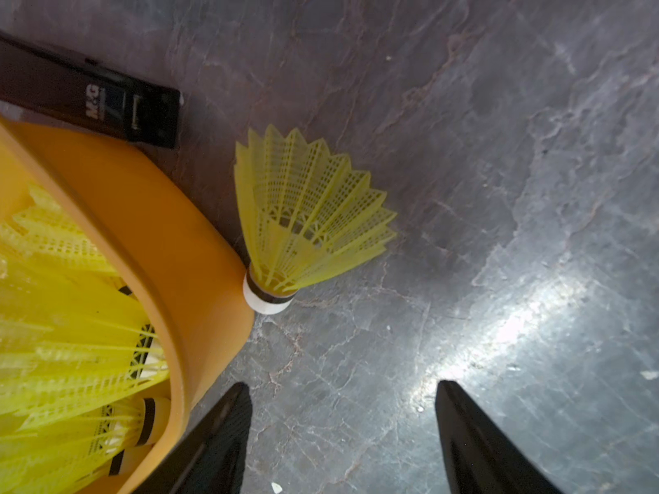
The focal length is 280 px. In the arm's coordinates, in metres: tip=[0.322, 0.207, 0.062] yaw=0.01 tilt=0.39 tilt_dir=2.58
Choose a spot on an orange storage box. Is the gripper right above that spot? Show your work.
Orange storage box: at (153, 222)
Spot straight below the gripper: (377, 321)
Error right in the image: about -0.088 m
Error up in the image: about 0.050 m
Image right, in the arm's axes = (cos(yaw), sin(yaw)) = (cos(0.01), sin(0.01)) = (1.000, 0.010)
Image up, in the arm's axes = (-sin(yaw), cos(yaw)) = (-0.010, 1.000)
Move = error right * image right + error up * image up = -0.088 * (1.000, 0.010) + 0.050 * (-0.010, 1.000) = (-0.088, 0.049) m
Target = tip + move = (0.322, 0.207) + (-0.088, 0.049) = (0.234, 0.256) m
Length of the move = sqrt((-0.088)^2 + 0.049^2) = 0.101 m
Lined up (within 0.02 m)? 0.101 >= 0.02, so no
